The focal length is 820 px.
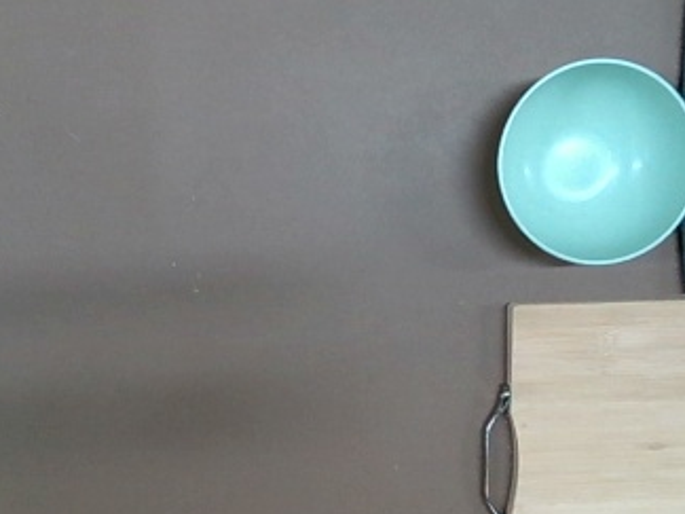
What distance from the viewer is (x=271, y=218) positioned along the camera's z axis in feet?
1.923

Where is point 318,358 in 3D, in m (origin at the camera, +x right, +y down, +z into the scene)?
(-0.018, 0.074, 0.596)

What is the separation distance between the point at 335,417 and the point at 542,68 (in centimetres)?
29.1

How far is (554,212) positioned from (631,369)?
127 millimetres

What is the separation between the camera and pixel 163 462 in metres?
0.599

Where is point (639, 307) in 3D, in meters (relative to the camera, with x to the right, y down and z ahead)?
(0.212, 0.037, 0.589)

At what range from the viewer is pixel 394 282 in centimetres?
59.3

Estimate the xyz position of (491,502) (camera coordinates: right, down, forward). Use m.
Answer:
(0.110, 0.181, 0.603)

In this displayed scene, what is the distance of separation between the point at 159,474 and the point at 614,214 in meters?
0.377

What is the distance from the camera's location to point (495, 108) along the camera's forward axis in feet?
1.916

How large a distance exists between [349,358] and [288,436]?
0.074 m

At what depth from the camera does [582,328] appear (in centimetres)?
58.8

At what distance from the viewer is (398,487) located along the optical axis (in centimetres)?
60.5

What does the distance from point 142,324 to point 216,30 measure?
0.216 m

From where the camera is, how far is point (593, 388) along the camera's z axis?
0.592 metres

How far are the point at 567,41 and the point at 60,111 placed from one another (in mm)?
361

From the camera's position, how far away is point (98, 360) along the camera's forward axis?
59.1 cm

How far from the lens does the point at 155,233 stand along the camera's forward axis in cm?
58.4
